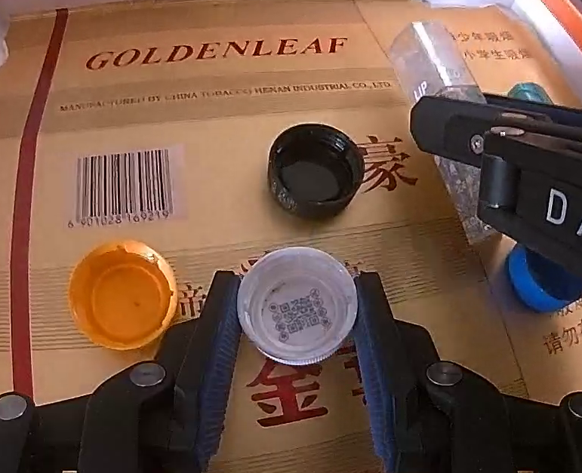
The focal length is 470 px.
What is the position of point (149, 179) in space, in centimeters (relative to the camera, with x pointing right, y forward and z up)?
(-4.6, 14.5, 1.7)

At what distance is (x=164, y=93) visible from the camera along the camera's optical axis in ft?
0.543

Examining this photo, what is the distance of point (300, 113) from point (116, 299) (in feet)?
0.307

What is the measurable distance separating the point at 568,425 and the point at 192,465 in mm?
64

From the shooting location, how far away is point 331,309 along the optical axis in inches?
4.96

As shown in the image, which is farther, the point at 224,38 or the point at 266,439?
the point at 224,38

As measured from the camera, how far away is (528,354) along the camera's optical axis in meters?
0.138

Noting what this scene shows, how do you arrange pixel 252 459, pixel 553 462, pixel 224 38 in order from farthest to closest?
pixel 224 38 > pixel 252 459 > pixel 553 462

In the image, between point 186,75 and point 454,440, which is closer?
point 454,440

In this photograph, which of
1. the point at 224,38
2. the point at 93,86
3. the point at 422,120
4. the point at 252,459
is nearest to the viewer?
the point at 252,459

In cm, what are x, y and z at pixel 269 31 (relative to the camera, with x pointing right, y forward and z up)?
(-1.0, 19.4, 9.1)

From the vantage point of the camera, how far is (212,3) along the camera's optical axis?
0.198 metres

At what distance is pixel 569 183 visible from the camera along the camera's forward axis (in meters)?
0.064

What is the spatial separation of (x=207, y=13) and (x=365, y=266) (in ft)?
0.452

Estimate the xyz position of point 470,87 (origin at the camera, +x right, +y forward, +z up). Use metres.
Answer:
(0.062, 0.146, 0.050)

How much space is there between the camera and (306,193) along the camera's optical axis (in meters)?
0.148

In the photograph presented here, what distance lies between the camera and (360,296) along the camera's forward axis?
0.114m

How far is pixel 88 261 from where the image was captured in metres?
0.119

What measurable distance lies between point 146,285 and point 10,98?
4.04 inches

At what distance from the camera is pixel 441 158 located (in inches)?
5.96

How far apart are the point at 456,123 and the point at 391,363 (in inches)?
2.93

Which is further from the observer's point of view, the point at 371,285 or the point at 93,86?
the point at 93,86

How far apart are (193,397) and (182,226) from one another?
71 millimetres
